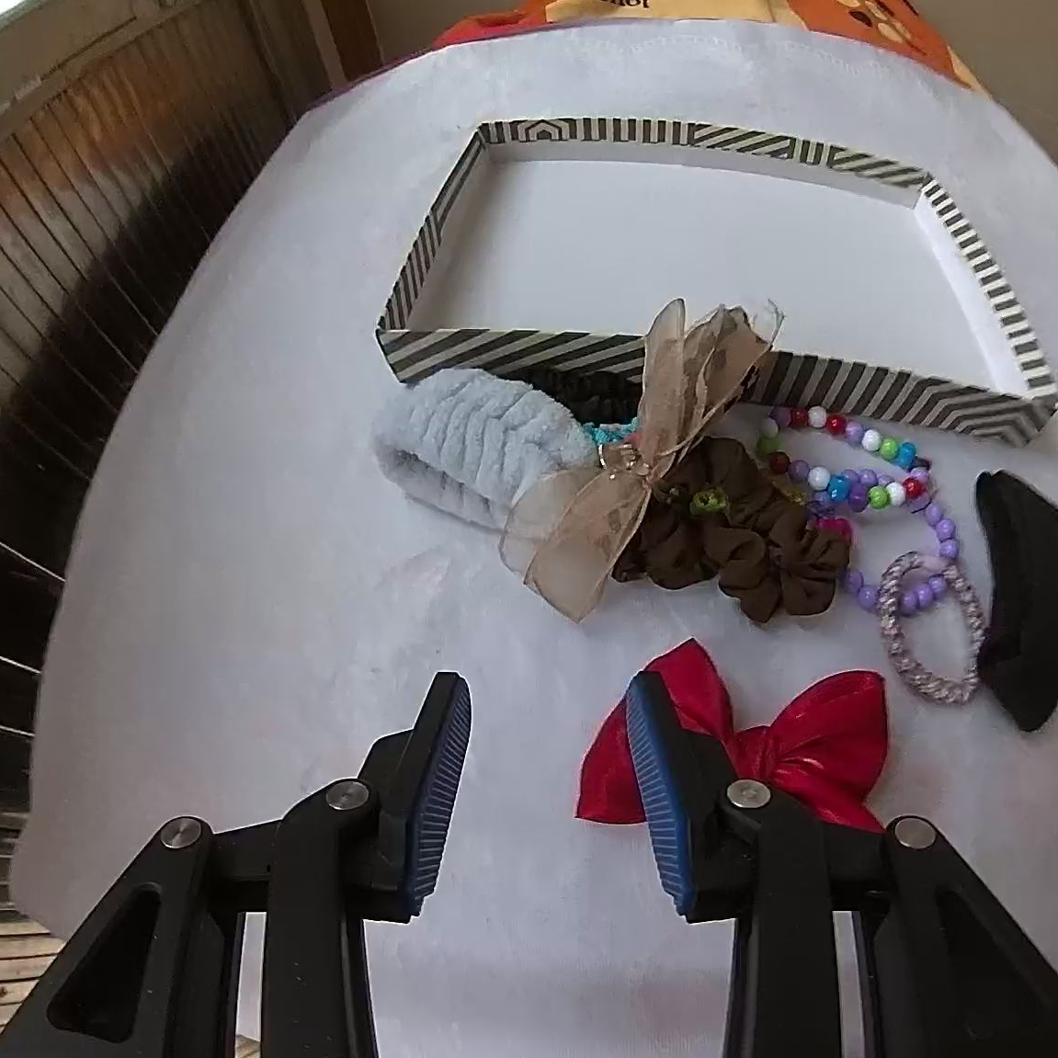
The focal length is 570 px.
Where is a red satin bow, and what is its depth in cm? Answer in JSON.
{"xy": [823, 749], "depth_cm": 15.5}
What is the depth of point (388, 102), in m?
0.385
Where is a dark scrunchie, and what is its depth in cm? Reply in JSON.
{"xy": [767, 553], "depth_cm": 18.2}
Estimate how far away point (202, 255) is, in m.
0.447
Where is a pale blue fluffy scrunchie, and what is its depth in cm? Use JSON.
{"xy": [465, 441], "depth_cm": 19.8}
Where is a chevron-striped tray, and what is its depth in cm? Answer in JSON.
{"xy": [557, 234], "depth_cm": 29.7}
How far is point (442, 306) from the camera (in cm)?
27.4
